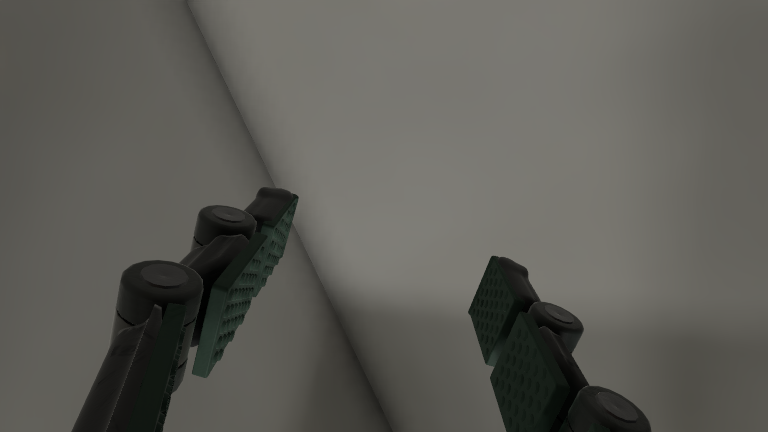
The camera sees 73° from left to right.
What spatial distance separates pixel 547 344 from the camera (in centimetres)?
13.4

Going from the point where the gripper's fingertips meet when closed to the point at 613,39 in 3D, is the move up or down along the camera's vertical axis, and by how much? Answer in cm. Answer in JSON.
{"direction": "up", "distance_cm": 11.6}

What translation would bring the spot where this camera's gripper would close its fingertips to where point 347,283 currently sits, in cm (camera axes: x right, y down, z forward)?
(-3.6, 4.5, 33.9)

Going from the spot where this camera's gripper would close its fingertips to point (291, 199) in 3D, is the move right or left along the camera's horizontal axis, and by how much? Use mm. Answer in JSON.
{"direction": "left", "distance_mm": 31}

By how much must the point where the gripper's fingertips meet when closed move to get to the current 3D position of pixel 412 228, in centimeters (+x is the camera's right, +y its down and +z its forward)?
(2.3, -1.0, 26.1)

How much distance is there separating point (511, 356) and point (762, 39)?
0.23m

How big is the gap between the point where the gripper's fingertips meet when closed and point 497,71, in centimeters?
19.8

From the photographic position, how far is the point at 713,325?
38.8cm

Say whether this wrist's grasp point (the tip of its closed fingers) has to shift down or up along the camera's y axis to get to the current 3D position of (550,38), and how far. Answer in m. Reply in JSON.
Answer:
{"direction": "up", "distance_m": 0.121}

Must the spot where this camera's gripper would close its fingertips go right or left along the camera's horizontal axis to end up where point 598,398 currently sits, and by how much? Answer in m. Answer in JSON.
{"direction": "right", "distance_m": 0.046}

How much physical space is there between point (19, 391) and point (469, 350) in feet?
1.20

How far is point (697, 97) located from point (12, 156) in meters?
0.36

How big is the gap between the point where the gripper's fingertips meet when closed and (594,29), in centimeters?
20.3

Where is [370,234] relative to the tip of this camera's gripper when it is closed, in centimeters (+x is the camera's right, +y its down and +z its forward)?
(-1.2, -0.4, 28.3)

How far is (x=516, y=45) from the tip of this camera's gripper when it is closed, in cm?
19.7

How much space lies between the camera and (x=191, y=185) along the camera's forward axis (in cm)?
36.8

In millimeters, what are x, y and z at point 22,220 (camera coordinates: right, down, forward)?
(-184, 2, 267)

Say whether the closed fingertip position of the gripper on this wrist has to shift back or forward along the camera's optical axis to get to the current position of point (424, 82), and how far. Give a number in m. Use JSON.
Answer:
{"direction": "forward", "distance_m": 0.172}

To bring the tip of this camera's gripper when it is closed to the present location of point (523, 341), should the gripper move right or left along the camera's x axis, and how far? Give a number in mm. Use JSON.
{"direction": "right", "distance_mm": 37}

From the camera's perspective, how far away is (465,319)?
0.48 m
